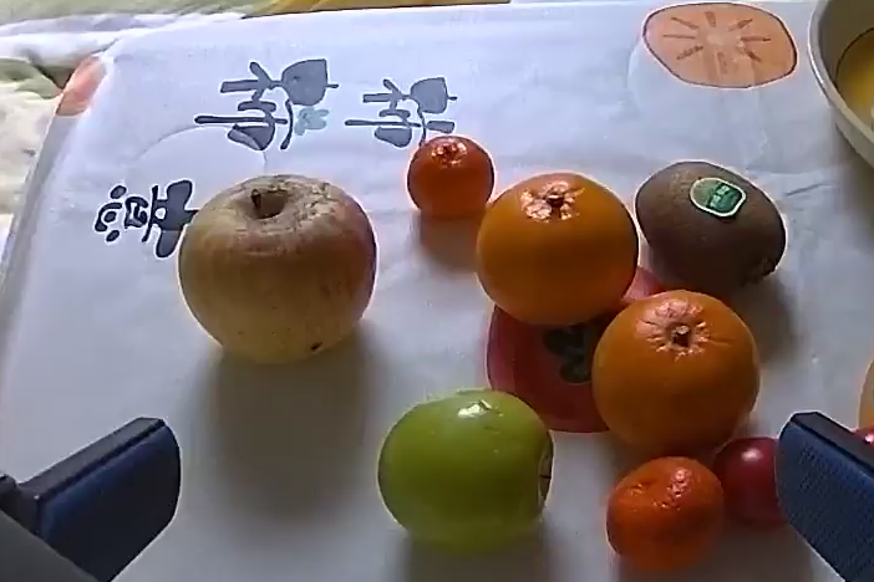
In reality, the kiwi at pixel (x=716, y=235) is 0.051 m wide.
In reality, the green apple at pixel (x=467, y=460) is 0.053 m wide.
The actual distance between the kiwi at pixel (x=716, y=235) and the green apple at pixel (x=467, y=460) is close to 0.136 m.
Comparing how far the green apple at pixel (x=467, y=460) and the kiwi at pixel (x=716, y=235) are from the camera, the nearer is the green apple.
